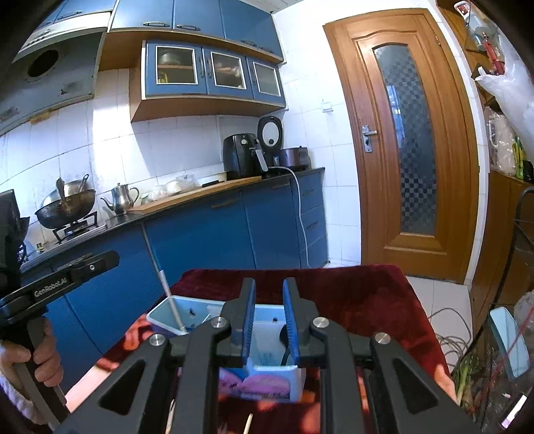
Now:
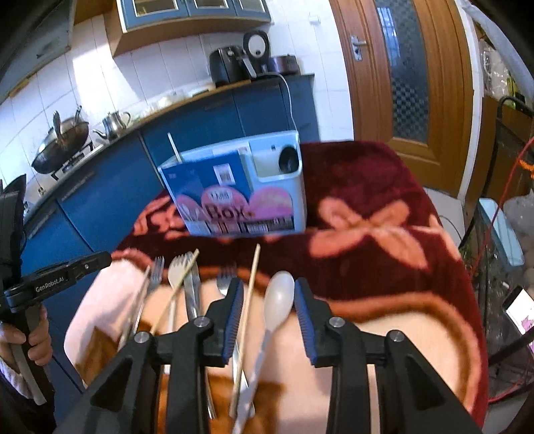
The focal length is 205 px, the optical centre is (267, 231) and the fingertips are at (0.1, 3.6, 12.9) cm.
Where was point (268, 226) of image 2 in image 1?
[262, 396]
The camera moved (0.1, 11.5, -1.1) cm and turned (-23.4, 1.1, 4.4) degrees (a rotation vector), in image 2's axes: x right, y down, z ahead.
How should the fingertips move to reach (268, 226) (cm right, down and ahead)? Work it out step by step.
In image 1: (262, 396)
Lens distortion: too large to triangulate
Depth by eye ≈ 26.4 cm
Right of the camera = (x - centre x) * depth / focal length = (268 - 267) * 26.4 / 205 = 0.1 cm
Down from the camera = (y - centre y) * depth / focal length = (226 - 231) * 26.4 / 205 = -0.6 cm
From the fingertips = (right, down, depth) - fingertips = (0.1, -0.6, 26.4) - (0.1, 3.6, 12.9) = (0.0, -4.2, 13.5) cm
Between the fingers? no
